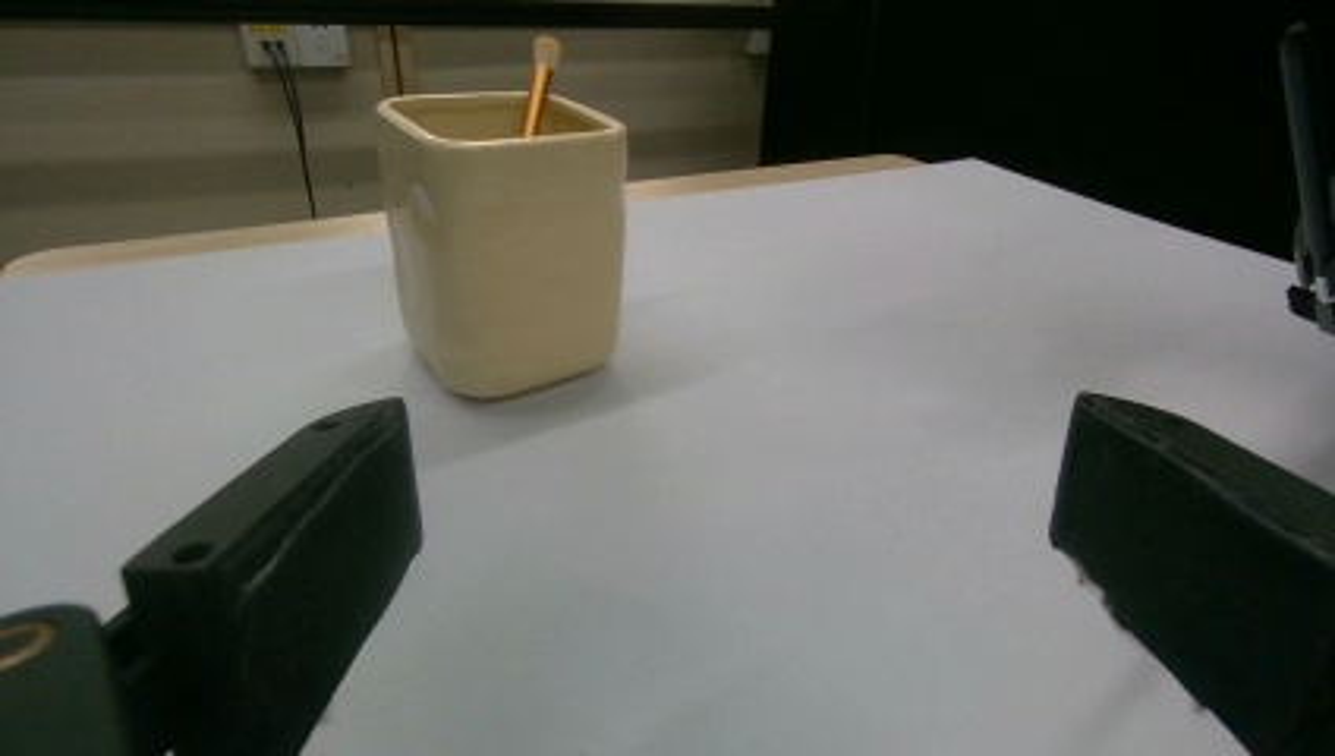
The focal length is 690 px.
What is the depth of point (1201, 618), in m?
0.069
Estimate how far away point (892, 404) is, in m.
0.316
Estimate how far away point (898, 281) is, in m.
0.437
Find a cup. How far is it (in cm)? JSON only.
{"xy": [505, 237], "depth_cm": 25.2}
